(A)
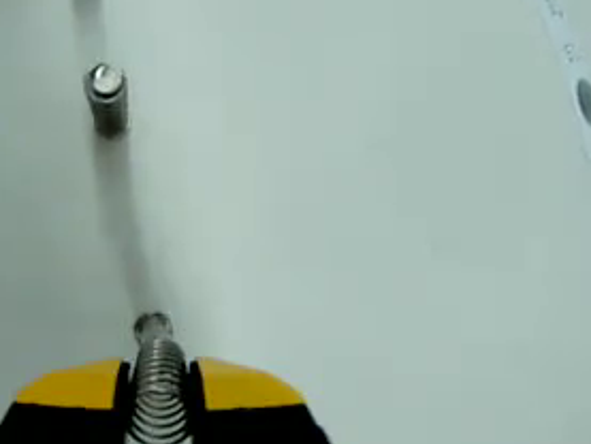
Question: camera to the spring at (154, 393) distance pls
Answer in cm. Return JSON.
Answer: {"estimate_cm": 10.1}

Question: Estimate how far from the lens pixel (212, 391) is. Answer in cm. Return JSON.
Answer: {"estimate_cm": 9.1}

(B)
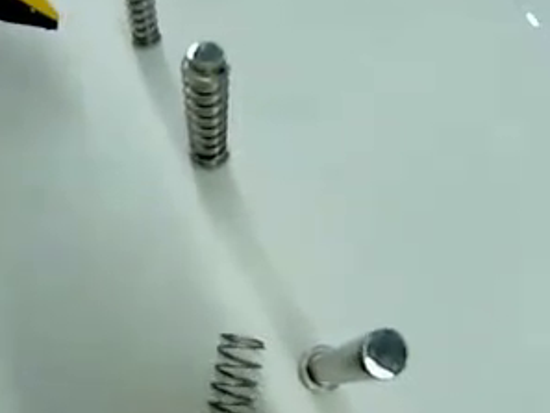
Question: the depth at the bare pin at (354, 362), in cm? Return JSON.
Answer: {"estimate_cm": 8.1}

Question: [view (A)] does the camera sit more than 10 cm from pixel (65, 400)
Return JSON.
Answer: {"estimate": false}

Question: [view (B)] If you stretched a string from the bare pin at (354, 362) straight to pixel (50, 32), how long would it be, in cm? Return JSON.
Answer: {"estimate_cm": 24.0}

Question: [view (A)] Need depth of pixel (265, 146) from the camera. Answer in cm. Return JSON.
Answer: {"estimate_cm": 21.5}

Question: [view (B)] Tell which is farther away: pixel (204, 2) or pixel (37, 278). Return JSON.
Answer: {"estimate": "pixel (204, 2)"}

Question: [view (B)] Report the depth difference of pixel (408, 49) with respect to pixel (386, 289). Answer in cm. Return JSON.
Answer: {"estimate_cm": 7.4}

